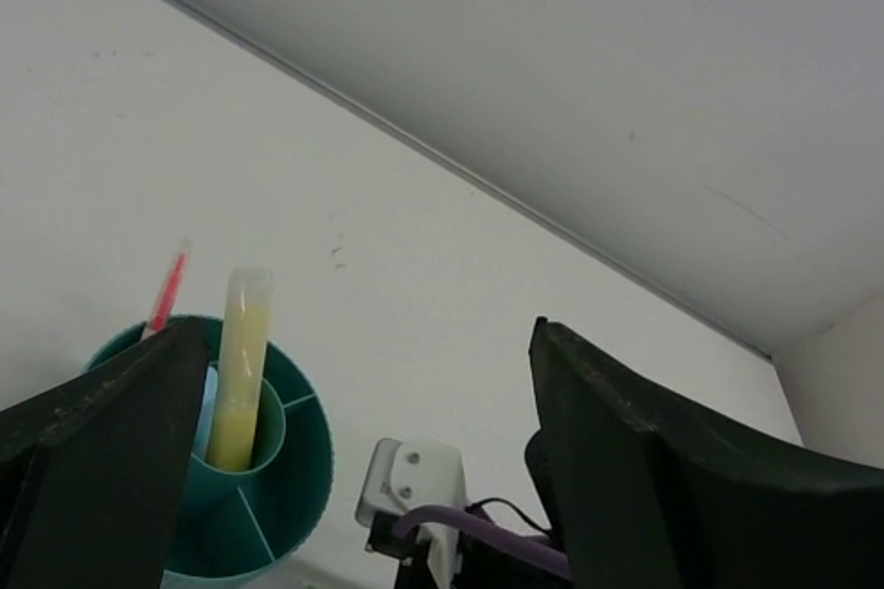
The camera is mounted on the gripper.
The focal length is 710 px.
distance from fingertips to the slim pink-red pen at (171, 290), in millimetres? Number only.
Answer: 267
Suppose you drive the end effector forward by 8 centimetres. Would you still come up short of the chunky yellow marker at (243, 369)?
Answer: Yes
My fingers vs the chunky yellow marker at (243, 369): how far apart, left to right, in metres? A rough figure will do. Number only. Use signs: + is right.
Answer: -0.07
